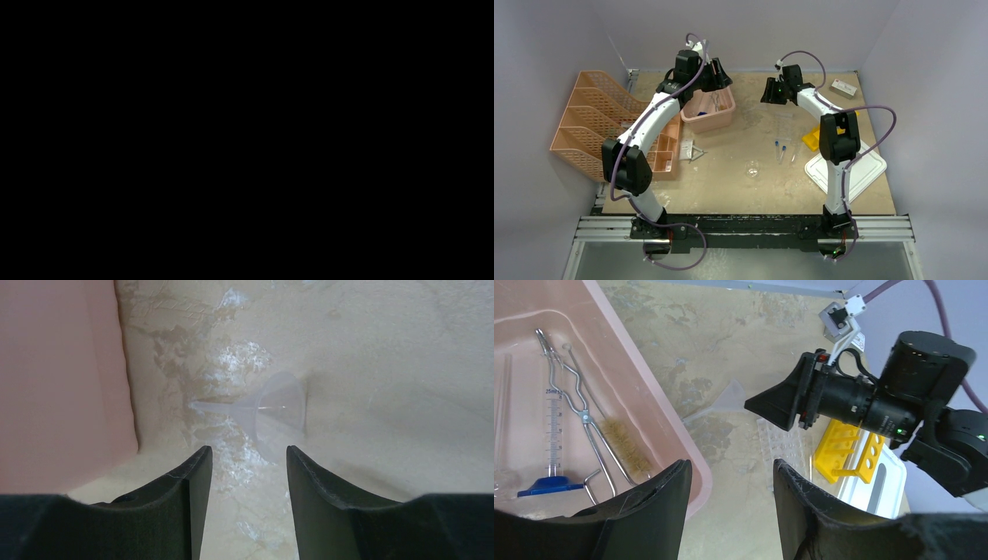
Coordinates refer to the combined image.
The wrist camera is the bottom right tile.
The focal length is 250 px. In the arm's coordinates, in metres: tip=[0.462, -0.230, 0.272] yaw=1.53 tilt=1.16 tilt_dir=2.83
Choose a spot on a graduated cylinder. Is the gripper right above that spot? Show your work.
Graduated cylinder: at (552, 437)
Where the gripper would land: (647, 477)
Gap right in the image ≈ -0.118 m
Gap up in the image ≈ 0.045 m
Image right, in the arm's axes = (cos(yaw), sin(yaw)) = (cos(1.53), sin(1.53)) = (0.041, 0.999)
Image up, in the arm's axes = (-sin(yaw), cos(yaw)) = (-0.999, 0.041)
Move = gap right · image right + gap up · image up = -0.118 · (0.041, 0.999) + 0.045 · (-0.999, 0.041) = (-0.050, -0.116) m
New position = tip + move = (0.462, -0.230) + (-0.050, -0.116) = (0.412, -0.346) m
Distance to move = √((-0.050)² + (-0.116)²) = 0.126 m
Lined up (within 0.02 m)? 0.126 ≥ 0.02, so no
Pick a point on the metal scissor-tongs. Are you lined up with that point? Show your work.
Metal scissor-tongs: at (582, 418)
Where the gripper would land: (647, 477)
Gap right in the image ≈ -0.090 m
Gap up in the image ≈ 0.074 m
Image right, in the arm's axes = (cos(yaw), sin(yaw)) = (cos(1.53), sin(1.53)) = (0.041, 0.999)
Image up, in the arm's axes = (-sin(yaw), cos(yaw)) = (-0.999, 0.041)
Move = gap right · image right + gap up · image up = -0.090 · (0.041, 0.999) + 0.074 · (-0.999, 0.041) = (-0.078, -0.087) m
New position = tip + move = (0.462, -0.230) + (-0.078, -0.087) = (0.384, -0.317) m
Distance to move = √((-0.078)² + (-0.087)²) = 0.117 m
Lined up (within 0.02 m)? 0.117 ≥ 0.02, so no
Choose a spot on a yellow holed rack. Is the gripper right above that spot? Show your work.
Yellow holed rack: at (849, 449)
Where the gripper would land: (647, 477)
Gap right in the image ≈ 0.384 m
Gap up in the image ≈ 0.064 m
Image right, in the arm's axes = (cos(yaw), sin(yaw)) = (cos(1.53), sin(1.53)) = (0.041, 0.999)
Image up, in the arm's axes = (-sin(yaw), cos(yaw)) = (-0.999, 0.041)
Move = gap right · image right + gap up · image up = 0.384 · (0.041, 0.999) + 0.064 · (-0.999, 0.041) = (-0.048, 0.386) m
New position = tip + move = (0.462, -0.230) + (-0.048, 0.386) = (0.414, 0.156) m
Distance to move = √((-0.048)² + 0.386²) = 0.389 m
Lined up (within 0.02 m)? 0.389 ≥ 0.02, so no
